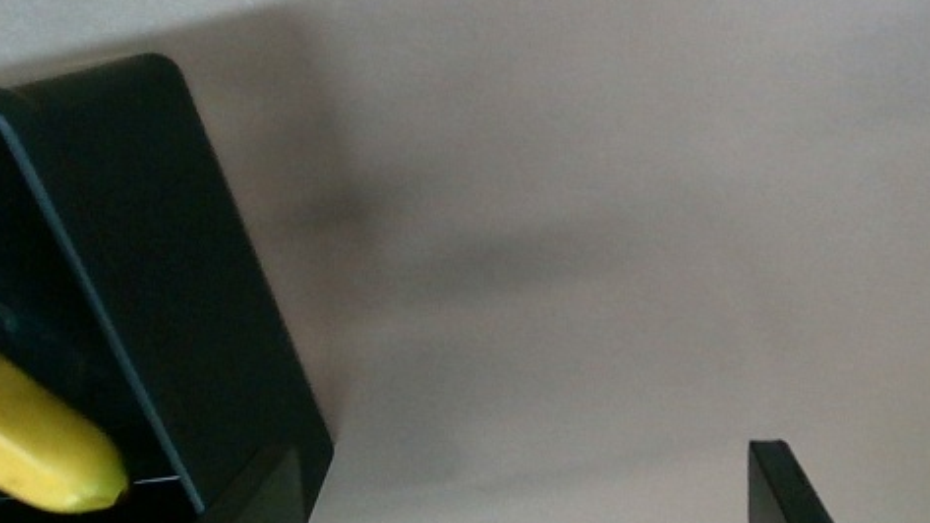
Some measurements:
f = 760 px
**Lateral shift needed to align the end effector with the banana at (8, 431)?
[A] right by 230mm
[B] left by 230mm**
B

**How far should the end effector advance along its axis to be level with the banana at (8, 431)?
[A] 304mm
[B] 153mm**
B

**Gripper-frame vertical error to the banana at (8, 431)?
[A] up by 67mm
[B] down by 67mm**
B

